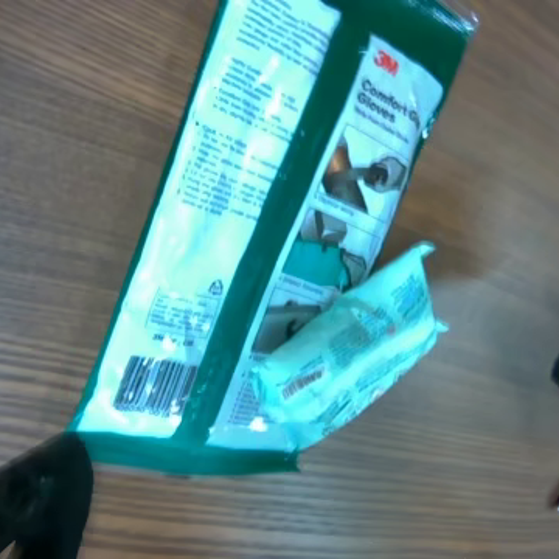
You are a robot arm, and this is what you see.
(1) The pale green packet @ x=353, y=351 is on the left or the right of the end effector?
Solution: right
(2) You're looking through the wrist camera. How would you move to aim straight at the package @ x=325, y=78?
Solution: left by 5 mm and up by 52 mm
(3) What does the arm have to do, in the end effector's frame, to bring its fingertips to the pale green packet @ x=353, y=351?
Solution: right by 10 mm, down by 82 mm and forward by 158 mm
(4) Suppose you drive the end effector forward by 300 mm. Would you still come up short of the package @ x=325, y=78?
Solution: no
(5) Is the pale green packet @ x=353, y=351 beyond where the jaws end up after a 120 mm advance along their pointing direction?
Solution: yes
